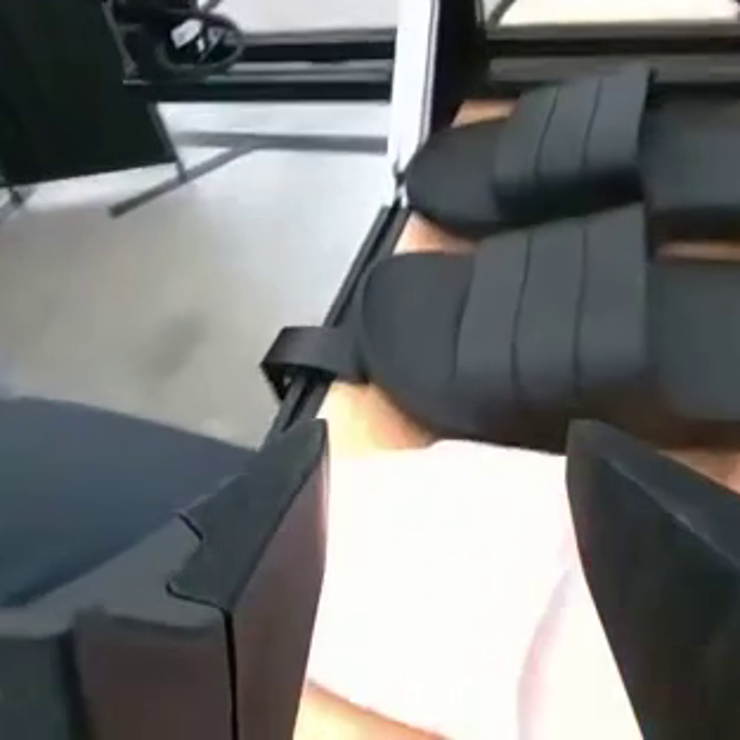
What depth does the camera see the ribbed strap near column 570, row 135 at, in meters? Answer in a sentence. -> In camera coordinates, the ribbed strap near column 570, row 135 has a depth of 0.386 m.
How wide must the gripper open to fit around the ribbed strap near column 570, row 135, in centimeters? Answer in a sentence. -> In reality, the ribbed strap near column 570, row 135 is 7.2 cm wide.
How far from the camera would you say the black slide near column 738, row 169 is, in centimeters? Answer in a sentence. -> From the viewpoint of this photo, the black slide near column 738, row 169 is 37.7 cm away.
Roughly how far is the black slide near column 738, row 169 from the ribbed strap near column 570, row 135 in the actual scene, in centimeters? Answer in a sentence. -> The ribbed strap near column 570, row 135 lies at a distance from the black slide near column 738, row 169 of about 8.3 cm.
